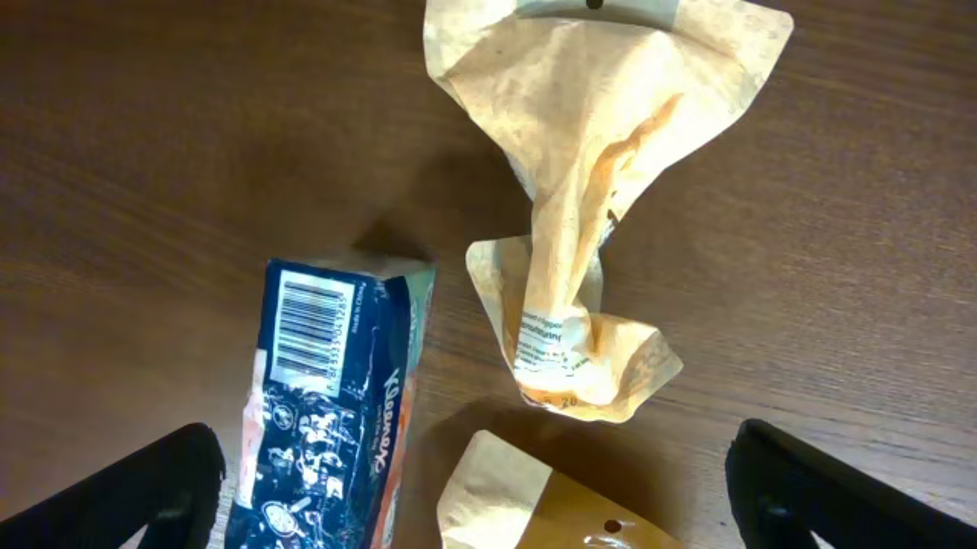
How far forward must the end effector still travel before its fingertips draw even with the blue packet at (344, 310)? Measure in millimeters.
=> 93
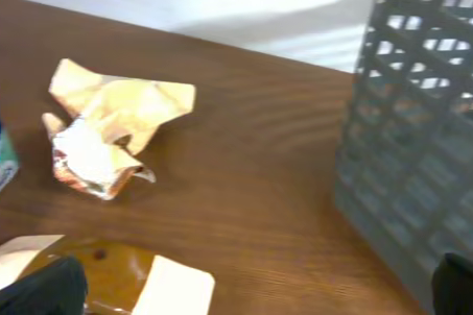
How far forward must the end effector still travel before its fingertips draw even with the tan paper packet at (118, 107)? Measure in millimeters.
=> 232
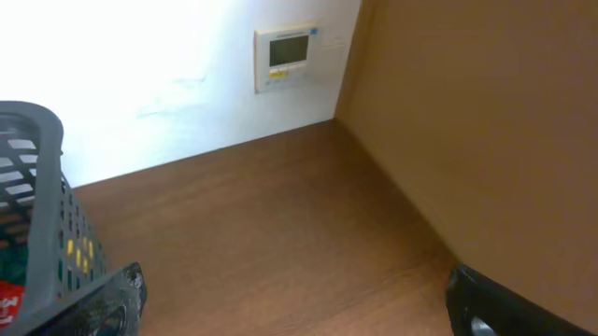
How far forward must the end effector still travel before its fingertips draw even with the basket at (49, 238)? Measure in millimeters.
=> 124
